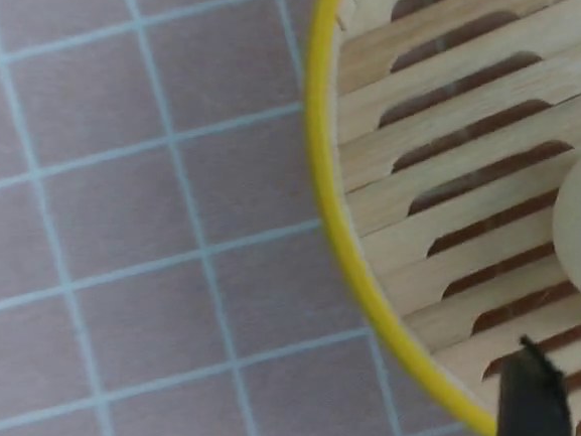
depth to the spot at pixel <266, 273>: 12.0 inches
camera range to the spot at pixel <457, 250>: 10.5 inches
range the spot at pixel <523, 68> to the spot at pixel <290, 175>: 3.3 inches
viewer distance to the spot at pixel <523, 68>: 10.3 inches
